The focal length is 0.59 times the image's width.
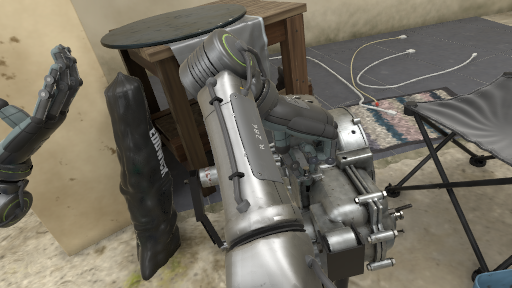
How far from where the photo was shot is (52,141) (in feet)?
2.502

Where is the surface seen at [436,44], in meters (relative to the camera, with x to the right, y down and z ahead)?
(1.049, -0.578, 1.792)

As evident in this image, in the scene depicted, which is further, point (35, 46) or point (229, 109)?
point (35, 46)

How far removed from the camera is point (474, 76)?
139.8 centimetres

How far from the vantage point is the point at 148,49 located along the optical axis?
0.762m

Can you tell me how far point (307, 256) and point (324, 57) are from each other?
71.42 inches

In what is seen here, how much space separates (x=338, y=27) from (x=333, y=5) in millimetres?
147

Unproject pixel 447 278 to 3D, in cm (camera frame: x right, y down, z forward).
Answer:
(42.1, 29.6, 67.8)

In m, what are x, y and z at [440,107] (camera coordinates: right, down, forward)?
(0.447, -0.088, 0.747)

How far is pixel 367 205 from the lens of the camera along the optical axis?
49.6cm

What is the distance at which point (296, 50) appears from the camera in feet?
3.204

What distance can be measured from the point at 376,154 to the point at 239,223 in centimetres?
89.4

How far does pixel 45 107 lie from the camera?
483 millimetres

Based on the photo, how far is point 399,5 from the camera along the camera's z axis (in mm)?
2028

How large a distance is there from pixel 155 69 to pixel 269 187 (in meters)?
0.688

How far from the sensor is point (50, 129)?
0.513 metres

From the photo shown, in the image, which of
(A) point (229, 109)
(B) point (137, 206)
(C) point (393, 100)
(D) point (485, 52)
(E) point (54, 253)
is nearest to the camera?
(A) point (229, 109)

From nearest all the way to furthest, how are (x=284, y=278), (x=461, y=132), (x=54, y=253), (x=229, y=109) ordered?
(x=284, y=278) → (x=229, y=109) → (x=461, y=132) → (x=54, y=253)

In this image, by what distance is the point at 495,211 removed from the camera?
2.626 ft

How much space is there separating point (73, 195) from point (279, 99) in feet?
2.300

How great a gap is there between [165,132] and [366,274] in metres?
0.746

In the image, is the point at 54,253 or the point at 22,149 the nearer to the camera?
the point at 22,149

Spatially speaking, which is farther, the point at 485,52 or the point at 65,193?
the point at 485,52
